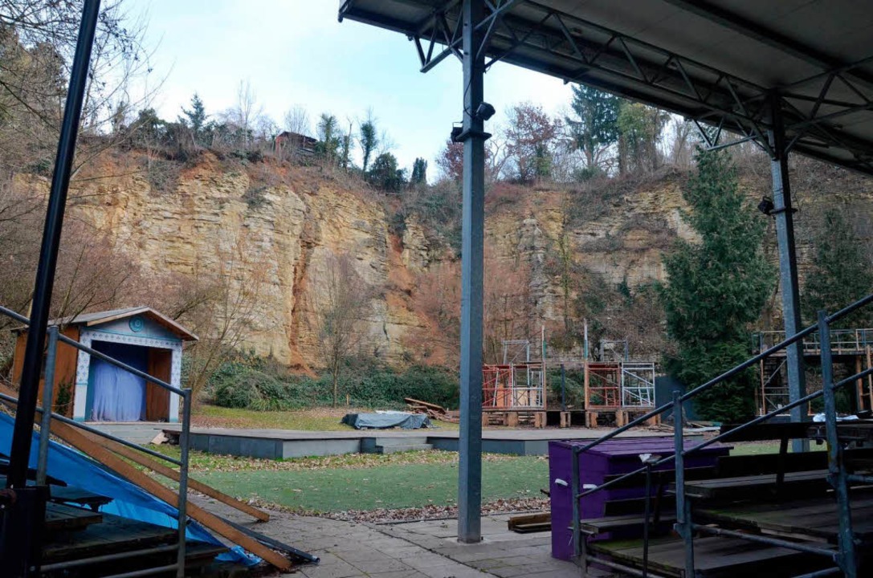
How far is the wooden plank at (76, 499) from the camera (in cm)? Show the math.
Opposite edges: (48, 486), (112, 500)
Actual size ≈ 36.6 cm
Size in the image = √((112 - 48)² + (500 - 486)²) = 66 px
Focal length ≈ 620 px
Depth = focal length × actual size / size in the image = 620 × 36.6 / 66 = 343.8 cm
